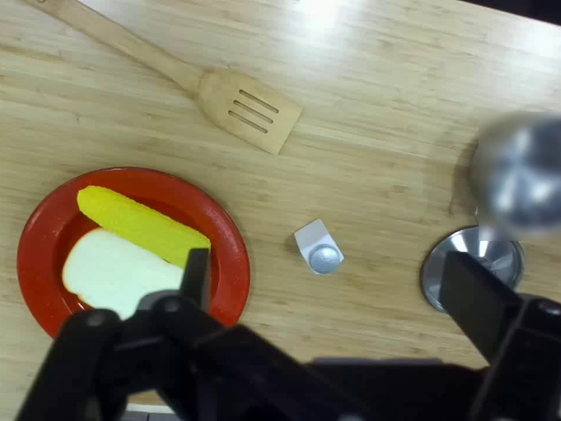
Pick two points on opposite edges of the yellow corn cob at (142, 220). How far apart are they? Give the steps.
Physical span: about 4.0 cm
Endpoints: (132, 243), (149, 208)
Span in pixels = sqrt((149 - 132)^2 + (243 - 208)^2) = 39 px
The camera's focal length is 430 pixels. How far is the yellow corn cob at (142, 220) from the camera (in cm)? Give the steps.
Distance = focal length * physical span / span in pixels = 430 * 4.0 / 39 = 44.1 cm
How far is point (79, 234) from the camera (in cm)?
46.3
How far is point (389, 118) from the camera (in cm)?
45.1
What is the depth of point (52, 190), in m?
0.46
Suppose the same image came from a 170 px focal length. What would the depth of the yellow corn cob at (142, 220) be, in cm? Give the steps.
Distance = focal length * physical span / span in pixels = 170 * 4.0 / 39 = 17.4 cm
